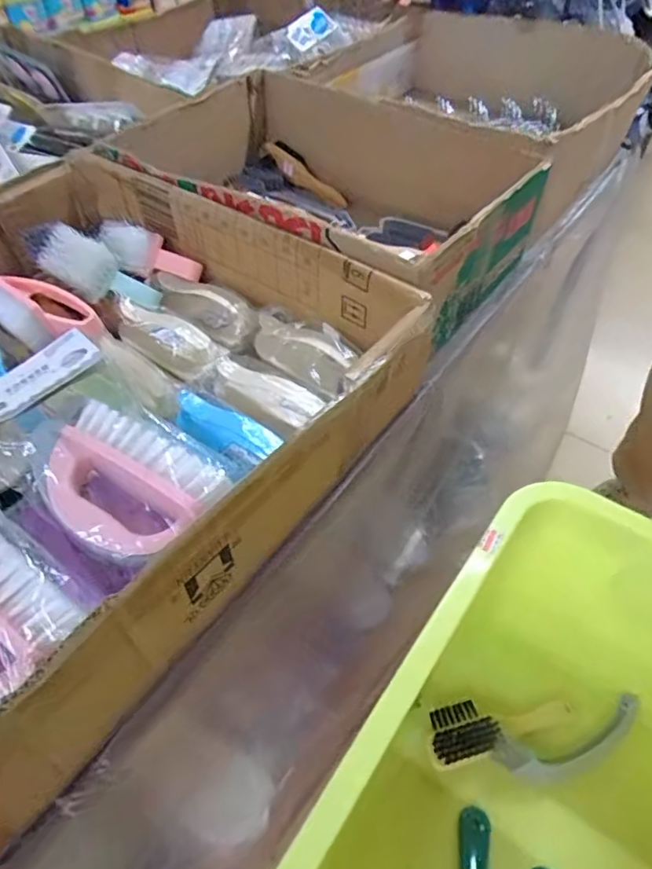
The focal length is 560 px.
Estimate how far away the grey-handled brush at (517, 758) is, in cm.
60.2
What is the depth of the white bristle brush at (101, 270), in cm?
62.9
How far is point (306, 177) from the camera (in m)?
0.85
